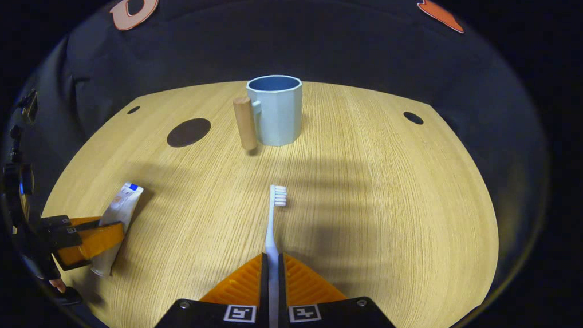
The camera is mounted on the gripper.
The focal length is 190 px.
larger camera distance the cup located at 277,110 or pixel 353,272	cup located at 277,110
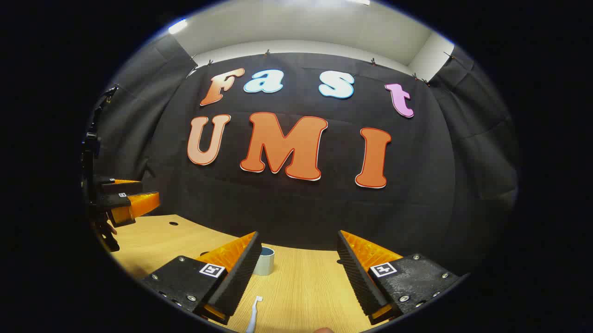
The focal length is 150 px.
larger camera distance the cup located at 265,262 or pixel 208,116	pixel 208,116
